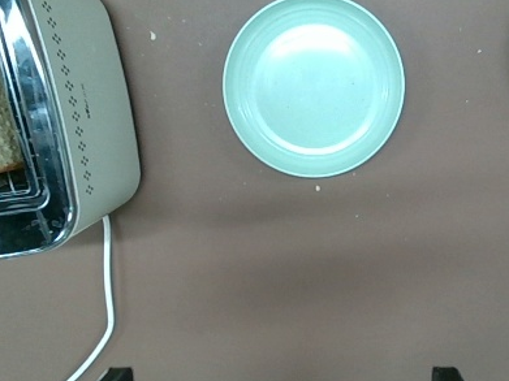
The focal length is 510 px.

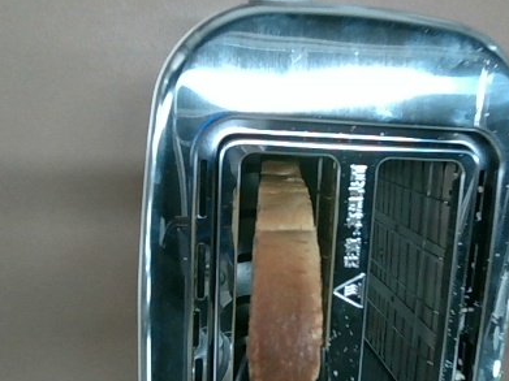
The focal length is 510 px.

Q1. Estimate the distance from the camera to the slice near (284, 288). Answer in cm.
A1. Around 12.9 cm.

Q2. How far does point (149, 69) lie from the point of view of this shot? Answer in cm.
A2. Around 34.8 cm.

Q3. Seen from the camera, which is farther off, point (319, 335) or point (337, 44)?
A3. Point (337, 44).

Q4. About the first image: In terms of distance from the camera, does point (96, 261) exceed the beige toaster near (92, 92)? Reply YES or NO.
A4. YES.

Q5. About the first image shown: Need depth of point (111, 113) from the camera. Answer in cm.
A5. Around 53.4 cm.

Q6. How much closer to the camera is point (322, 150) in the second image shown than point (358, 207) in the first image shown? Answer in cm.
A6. 41.2 cm.

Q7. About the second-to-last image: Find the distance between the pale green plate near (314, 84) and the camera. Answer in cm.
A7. Around 56.2 cm.

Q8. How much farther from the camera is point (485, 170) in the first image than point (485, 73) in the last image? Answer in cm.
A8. 37.8 cm.

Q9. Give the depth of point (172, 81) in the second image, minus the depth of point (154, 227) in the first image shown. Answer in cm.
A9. -45.8 cm.

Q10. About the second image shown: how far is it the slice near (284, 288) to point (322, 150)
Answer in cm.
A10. Around 6.9 cm.

